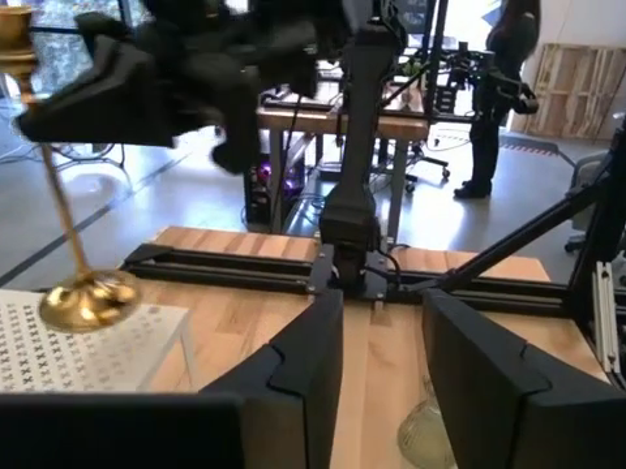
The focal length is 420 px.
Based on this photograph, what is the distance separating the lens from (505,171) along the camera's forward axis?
151.53 inches

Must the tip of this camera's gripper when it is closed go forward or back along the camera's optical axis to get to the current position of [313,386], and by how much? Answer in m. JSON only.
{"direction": "back", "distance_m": 0.045}

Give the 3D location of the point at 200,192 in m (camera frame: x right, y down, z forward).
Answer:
(-0.846, -0.320, 3.280)

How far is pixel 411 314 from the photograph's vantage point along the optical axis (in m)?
0.673

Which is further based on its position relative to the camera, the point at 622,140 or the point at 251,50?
the point at 622,140

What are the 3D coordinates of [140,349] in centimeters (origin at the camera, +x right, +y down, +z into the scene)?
(-15.0, 10.1, 38.0)

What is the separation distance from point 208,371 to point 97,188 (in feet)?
10.450

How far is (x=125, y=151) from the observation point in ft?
13.468

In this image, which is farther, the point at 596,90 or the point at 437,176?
the point at 596,90

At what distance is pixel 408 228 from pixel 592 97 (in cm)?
324.5

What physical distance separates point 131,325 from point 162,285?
0.351m

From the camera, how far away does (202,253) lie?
81.2 cm

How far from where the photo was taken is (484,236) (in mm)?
2714

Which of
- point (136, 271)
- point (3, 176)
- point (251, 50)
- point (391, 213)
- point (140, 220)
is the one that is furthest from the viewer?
point (3, 176)

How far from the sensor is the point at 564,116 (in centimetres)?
454.7

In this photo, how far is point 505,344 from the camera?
0.234 feet

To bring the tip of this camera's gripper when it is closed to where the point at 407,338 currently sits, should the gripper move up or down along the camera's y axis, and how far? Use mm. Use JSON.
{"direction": "down", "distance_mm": 136}

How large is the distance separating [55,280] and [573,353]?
237.7 cm

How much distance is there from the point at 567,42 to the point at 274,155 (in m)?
3.923

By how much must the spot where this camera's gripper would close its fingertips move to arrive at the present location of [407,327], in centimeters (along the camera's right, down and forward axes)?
(12.9, 12.5, 53.9)

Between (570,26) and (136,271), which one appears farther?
(570,26)

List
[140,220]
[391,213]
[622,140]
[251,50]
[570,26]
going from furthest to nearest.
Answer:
[570,26] > [140,220] > [391,213] > [622,140] > [251,50]

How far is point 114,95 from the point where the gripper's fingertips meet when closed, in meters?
0.216

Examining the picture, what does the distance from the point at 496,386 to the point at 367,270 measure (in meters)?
0.636

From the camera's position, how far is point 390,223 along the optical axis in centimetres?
224.1

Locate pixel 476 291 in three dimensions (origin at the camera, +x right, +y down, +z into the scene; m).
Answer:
(0.286, 0.099, 0.715)

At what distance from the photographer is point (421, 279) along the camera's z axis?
0.729 meters
